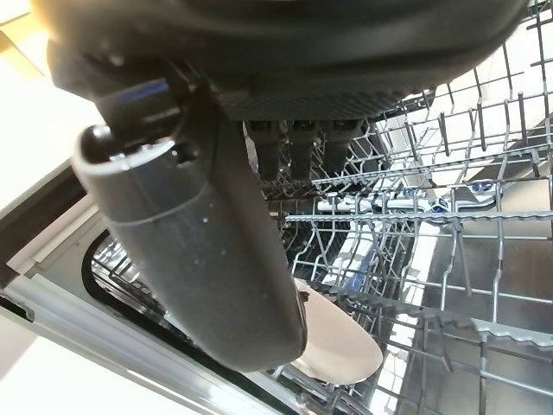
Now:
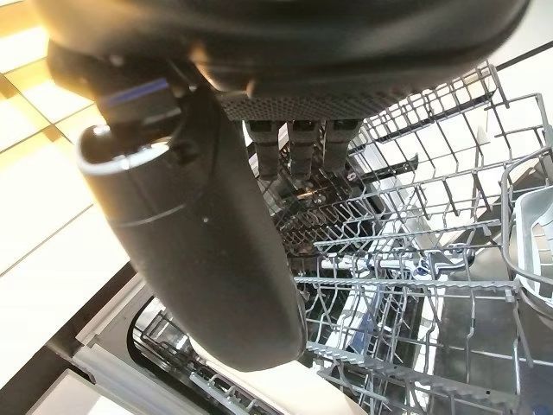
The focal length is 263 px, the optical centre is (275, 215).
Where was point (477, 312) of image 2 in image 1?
[506, 253]
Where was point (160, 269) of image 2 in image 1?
on the gripper
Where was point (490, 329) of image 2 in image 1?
[522, 272]
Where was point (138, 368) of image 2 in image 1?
[99, 306]
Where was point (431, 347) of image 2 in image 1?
[448, 290]
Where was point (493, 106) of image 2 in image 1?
[539, 25]
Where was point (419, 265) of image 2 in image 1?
[436, 204]
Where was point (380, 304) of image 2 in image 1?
[384, 247]
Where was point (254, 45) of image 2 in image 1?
on the gripper
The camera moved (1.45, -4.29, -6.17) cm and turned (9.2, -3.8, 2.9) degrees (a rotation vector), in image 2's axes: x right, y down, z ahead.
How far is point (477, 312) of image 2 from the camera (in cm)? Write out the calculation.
In image 1: (506, 253)
Lens distortion: small
Without the rotation = (506, 253) rotated by (-9.2, 3.8, -2.9) degrees = (551, 288)
Parallax in x = 551 - 477 = 74 px
Pixels from centre = 551 - 275 = 276 px
Depth = (focal length × move right - pixels from centre × move ahead) / parallax = (263 × 1.45 - 276 × (-6.17)) / 74 = (381.35 - (-1702.92)) / 74 = 2084.27 / 74 = 28.2 cm
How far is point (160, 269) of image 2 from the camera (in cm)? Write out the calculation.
In image 1: it moves with the camera, so can't triangulate
Estimated depth ≈ 6.1 cm
